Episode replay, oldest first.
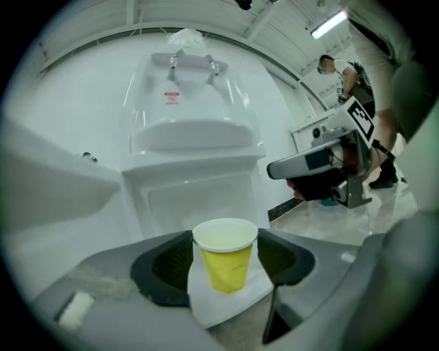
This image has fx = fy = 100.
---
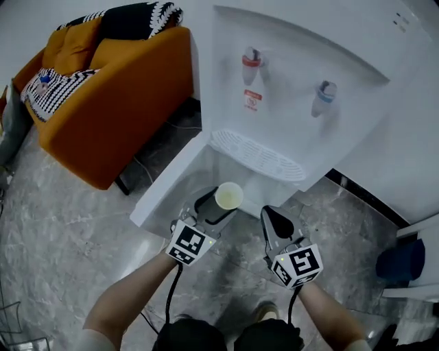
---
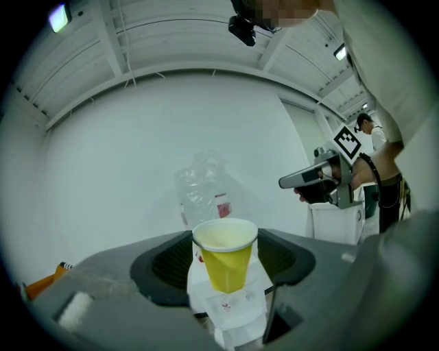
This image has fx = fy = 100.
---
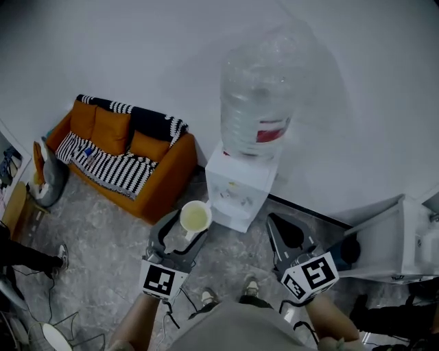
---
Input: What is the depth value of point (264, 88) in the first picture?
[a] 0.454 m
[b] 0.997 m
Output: b
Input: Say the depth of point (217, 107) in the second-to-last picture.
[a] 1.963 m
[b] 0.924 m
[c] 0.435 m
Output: b
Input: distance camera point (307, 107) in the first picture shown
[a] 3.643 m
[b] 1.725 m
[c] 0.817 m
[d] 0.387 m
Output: b
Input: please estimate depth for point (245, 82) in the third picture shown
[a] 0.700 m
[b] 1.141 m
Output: b
